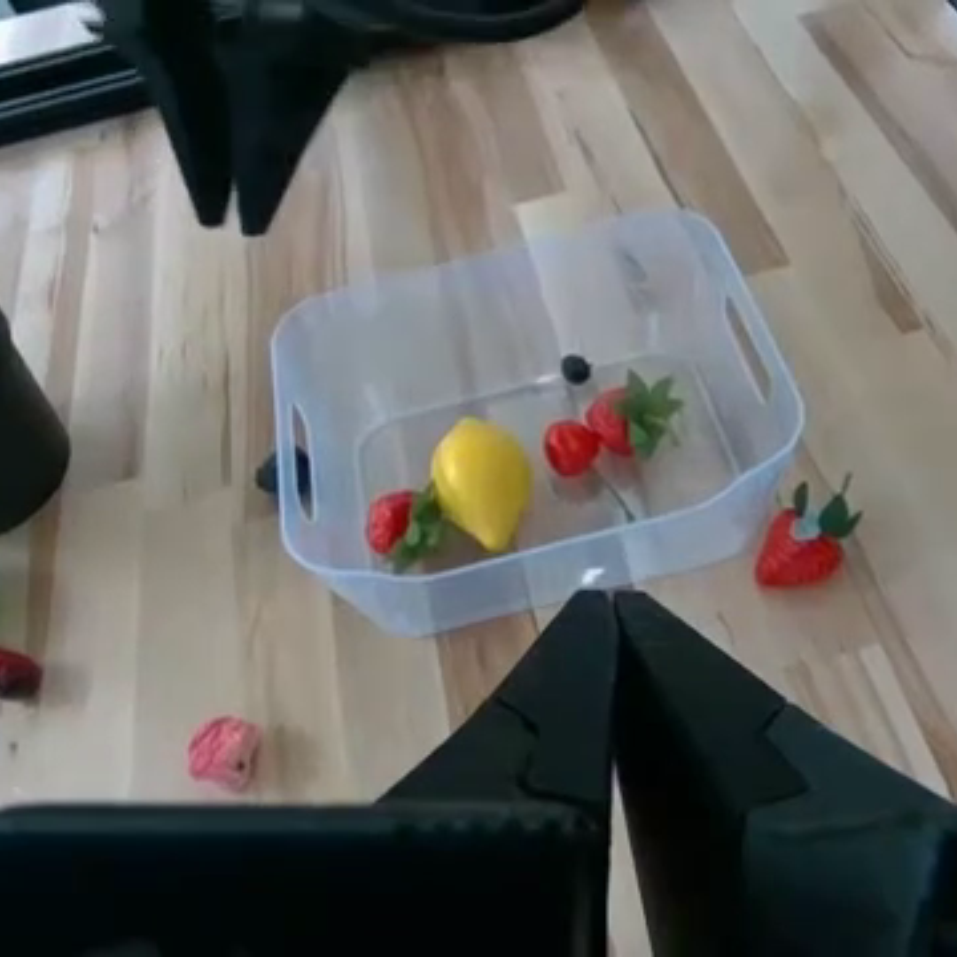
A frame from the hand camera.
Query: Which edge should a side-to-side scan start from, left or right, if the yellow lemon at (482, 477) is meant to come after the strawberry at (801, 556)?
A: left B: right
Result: B
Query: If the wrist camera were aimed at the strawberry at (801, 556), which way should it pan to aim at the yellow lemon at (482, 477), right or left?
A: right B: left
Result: B
